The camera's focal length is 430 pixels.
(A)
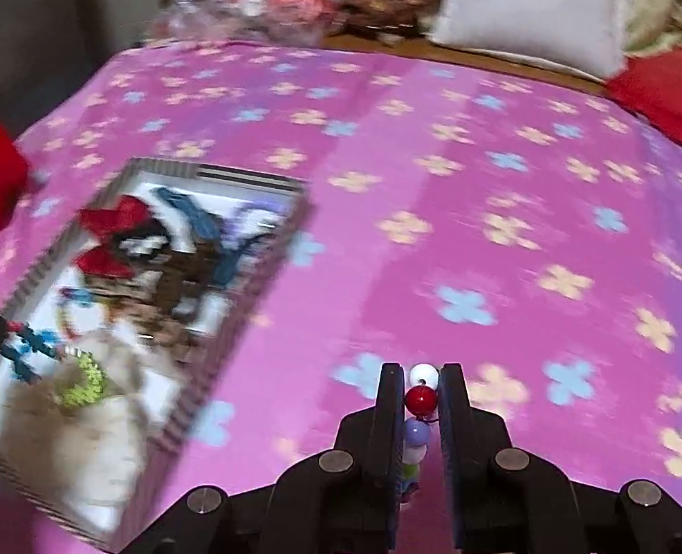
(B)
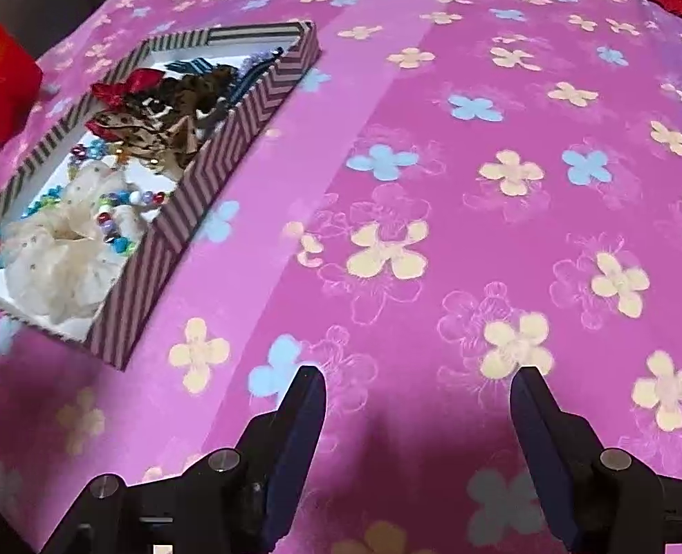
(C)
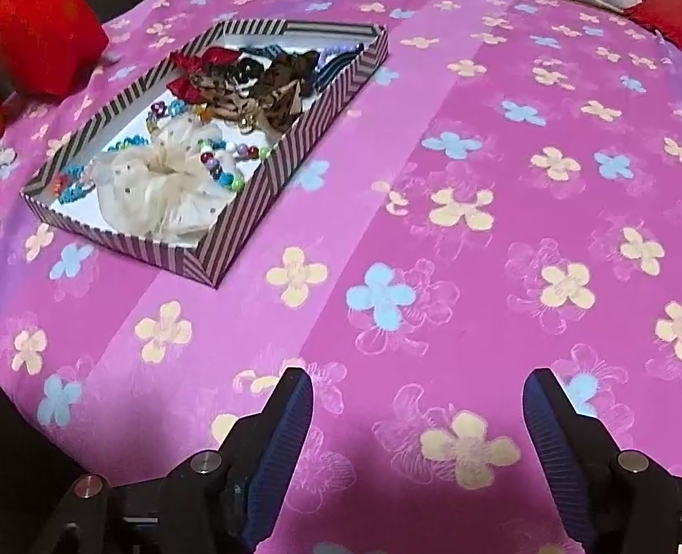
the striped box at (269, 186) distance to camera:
27.8 cm
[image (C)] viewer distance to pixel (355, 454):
18.9 cm
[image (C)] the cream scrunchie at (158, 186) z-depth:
26.8 cm
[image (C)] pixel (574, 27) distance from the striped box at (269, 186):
54.5 cm
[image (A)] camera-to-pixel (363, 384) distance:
27.9 cm
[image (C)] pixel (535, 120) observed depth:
33.4 cm
